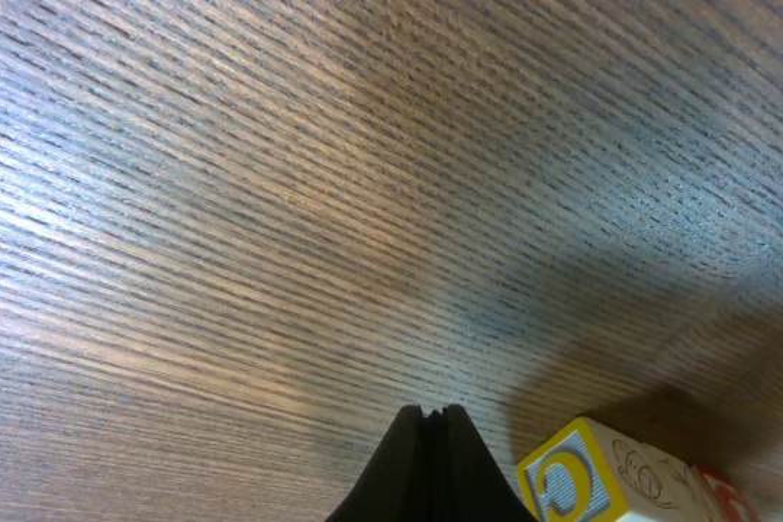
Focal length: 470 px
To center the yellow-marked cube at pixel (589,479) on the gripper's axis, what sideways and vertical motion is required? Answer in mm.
Go 40 millimetres to the right and 31 millimetres down.

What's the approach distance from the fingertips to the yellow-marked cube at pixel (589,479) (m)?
Looks like 0.013 metres.

